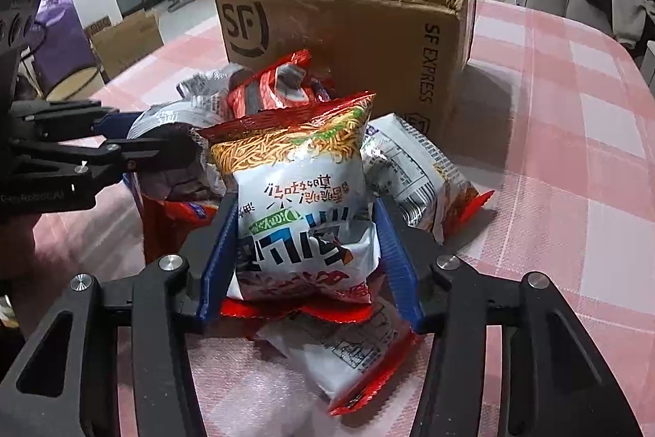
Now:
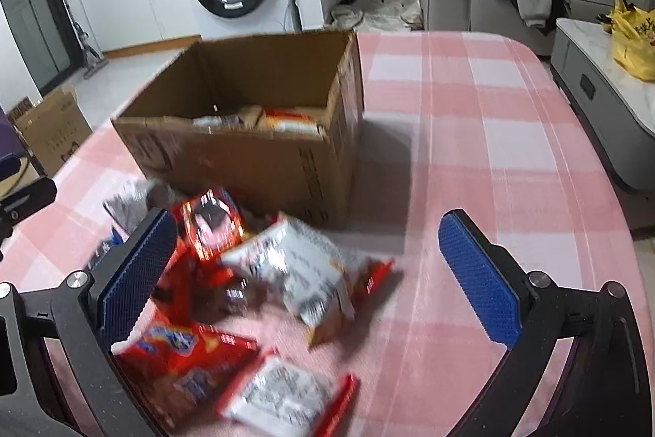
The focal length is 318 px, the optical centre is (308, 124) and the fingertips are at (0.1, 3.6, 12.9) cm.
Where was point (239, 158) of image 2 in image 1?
[351, 36]
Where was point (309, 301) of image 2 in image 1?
[406, 202]
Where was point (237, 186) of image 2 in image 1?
[333, 79]
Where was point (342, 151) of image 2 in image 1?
[458, 61]
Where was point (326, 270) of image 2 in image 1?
[430, 171]
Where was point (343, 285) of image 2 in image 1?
[443, 197]
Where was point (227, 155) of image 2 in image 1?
[339, 30]
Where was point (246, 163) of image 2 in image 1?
[356, 45]
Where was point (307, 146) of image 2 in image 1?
[435, 21]
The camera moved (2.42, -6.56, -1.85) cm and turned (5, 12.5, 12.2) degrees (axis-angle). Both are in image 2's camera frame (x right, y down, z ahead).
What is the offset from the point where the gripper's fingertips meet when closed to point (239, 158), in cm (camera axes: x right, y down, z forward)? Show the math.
Match in image 1: (351, 36)
Lens distortion: small
Without the rotation = (351, 36) rotated by (-5, -12.5, -12.2) degrees = (265, 66)
Shift in y = 66 - 158 = -92 px
Pixels from centre = 66 - 124 = -58 px
Depth = (focal length × move down - pixels from centre × move ahead) / shift = (318 × (-6.56) - (-58) × (-1.85)) / (-92) = (-2086.08 - 107.3) / (-92) = -2193.38 / (-92) = 23.8 cm
Right of the camera = (x - centre x) × depth / focal length = (239 - 308) × 23.8 / 318 = -5.2 cm
Down from the camera = (y - centre y) × depth / focal length = (158 - 124) × 23.8 / 318 = 2.5 cm
From the fingertips = (right, down, depth) - fingertips = (-5.2, 2.5, 23.8) - (0.1, 3.6, 12.9) = (-5.3, -1.1, 10.9) cm
Between the fingers? no
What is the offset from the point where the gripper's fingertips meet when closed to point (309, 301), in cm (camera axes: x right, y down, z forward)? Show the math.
Match in image 1: (406, 202)
Lens distortion: too large to triangulate
Depth ≈ 18.0 cm
Right of the camera ≈ 0.1 cm
Down from the camera ≈ 11.3 cm
From the fingertips = (right, down, depth) - fingertips = (0.1, 11.3, 18.0) - (0.1, 3.6, 12.9) = (0.0, 7.7, 5.1) cm
Between the fingers? no
